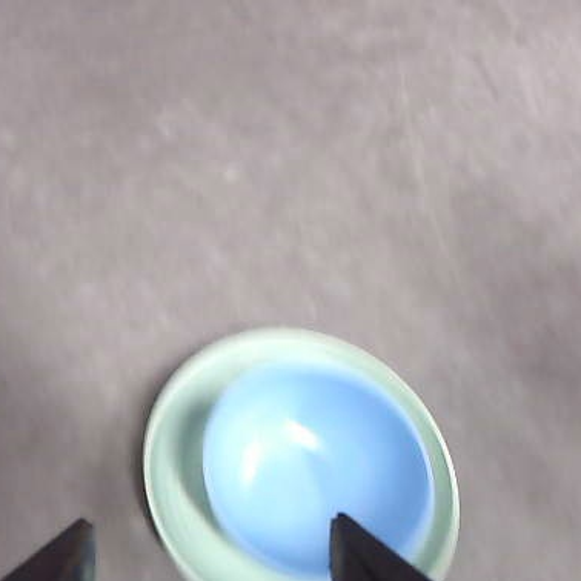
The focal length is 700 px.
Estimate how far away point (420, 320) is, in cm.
54.0
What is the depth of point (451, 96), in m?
0.679
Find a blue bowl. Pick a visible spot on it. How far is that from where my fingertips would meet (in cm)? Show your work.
Where the fingertips would meet: pixel (219, 537), depth ≈ 12.3 cm
Blue bowl: pixel (306, 444), depth ≈ 46.6 cm
Ahead = object depth − fingertip depth = 46.6 − 12.3 = 34.3 cm
Right of the fingertips ≈ 6.1 cm
Down from the fingertips ≈ 2.1 cm
Total distance = √(ahead² + right² + down²) = √(34.3² + 6.1² + 2.1²) = 34.9 cm
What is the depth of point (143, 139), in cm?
57.4
